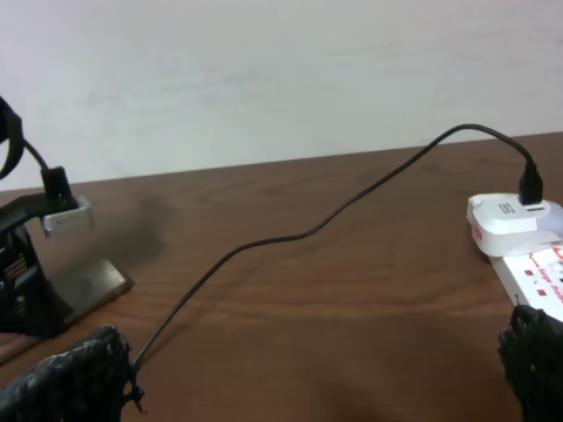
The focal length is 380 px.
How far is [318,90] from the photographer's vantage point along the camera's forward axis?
56.8 cm

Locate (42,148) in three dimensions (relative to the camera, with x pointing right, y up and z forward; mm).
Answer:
(-418, 111, 688)

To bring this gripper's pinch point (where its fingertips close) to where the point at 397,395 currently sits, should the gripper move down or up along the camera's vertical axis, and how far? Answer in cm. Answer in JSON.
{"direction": "down", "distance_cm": 9.1}

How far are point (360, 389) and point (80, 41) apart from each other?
1.997ft

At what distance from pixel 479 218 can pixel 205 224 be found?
12.77 inches

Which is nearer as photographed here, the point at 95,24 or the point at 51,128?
the point at 95,24

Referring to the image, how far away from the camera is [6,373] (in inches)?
13.51

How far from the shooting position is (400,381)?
261 mm

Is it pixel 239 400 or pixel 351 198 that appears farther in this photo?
pixel 351 198

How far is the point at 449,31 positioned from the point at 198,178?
0.43m

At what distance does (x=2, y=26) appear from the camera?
1.930 ft

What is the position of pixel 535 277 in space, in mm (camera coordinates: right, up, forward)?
(197, -51, 282)

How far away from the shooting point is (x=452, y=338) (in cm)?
28.2

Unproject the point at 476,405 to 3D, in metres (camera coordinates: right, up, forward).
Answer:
(0.126, -0.125, 0.236)

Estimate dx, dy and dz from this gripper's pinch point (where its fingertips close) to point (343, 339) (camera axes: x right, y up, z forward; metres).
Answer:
(0.044, -0.068, 0.207)

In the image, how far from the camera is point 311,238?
1.412 ft

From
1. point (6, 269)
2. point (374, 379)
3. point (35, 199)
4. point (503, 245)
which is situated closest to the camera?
point (374, 379)

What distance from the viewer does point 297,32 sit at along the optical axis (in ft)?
1.74

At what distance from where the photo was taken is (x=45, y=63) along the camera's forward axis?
1.994 ft

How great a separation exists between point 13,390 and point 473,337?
0.29 meters

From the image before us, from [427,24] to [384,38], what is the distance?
60 mm

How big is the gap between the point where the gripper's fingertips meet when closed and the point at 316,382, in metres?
0.20

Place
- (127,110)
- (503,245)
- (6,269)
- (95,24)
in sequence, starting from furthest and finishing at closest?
(127,110) → (95,24) → (6,269) → (503,245)

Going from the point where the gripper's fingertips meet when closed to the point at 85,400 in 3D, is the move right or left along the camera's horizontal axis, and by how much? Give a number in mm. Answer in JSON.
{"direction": "left", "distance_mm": 48}

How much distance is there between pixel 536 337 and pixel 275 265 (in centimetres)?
33.1

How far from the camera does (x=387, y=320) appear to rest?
309 millimetres

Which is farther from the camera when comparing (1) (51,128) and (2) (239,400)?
(1) (51,128)
